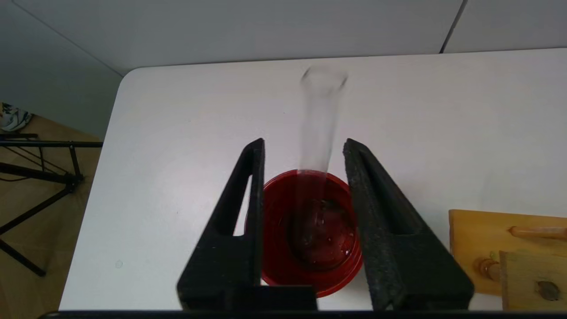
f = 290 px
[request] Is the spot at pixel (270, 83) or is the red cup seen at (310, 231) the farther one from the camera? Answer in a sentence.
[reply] The spot at pixel (270, 83) is the more distant one.
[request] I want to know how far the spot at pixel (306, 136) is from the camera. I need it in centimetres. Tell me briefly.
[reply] 30.3 centimeters or so.
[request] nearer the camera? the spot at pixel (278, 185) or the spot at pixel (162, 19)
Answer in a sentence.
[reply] The spot at pixel (278, 185) is closest.
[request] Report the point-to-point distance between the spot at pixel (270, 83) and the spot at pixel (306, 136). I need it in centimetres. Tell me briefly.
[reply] Looks like 8.0 centimeters.
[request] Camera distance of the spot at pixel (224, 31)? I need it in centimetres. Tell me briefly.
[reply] 29.6 centimeters from the camera.
